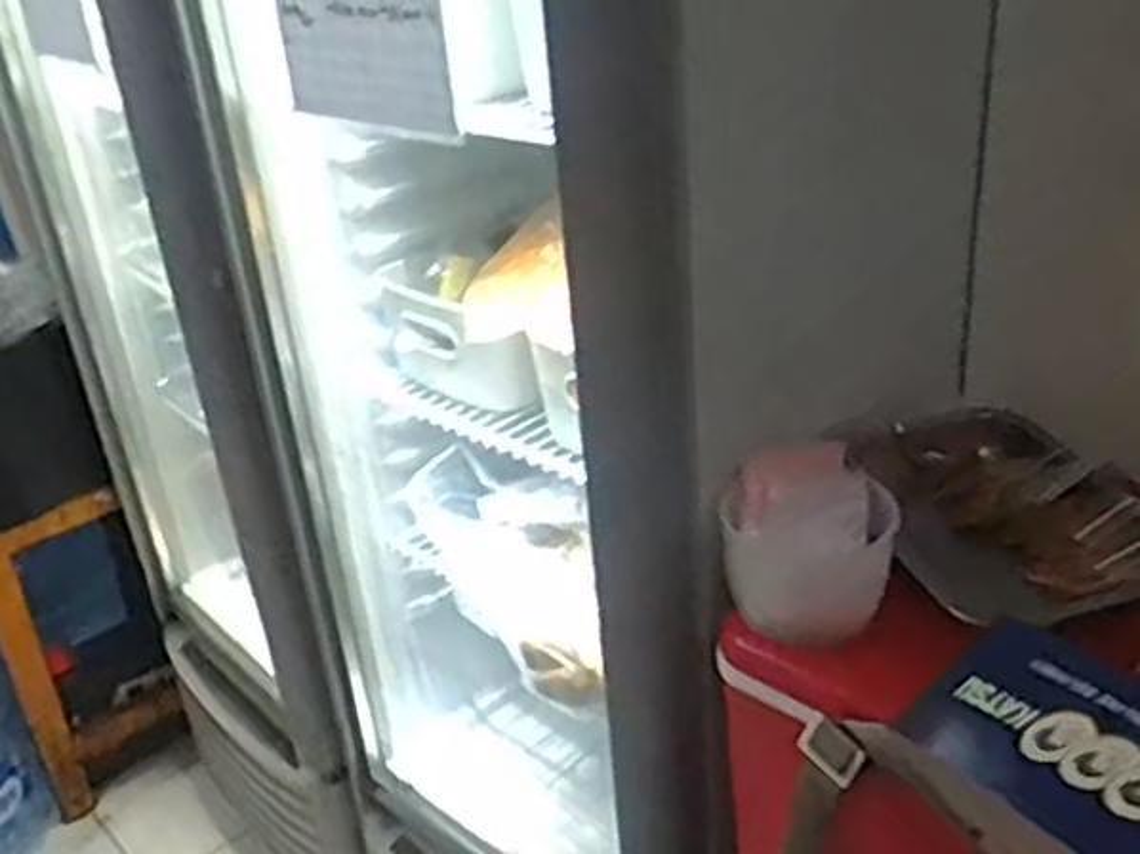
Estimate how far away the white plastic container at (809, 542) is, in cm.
83.4
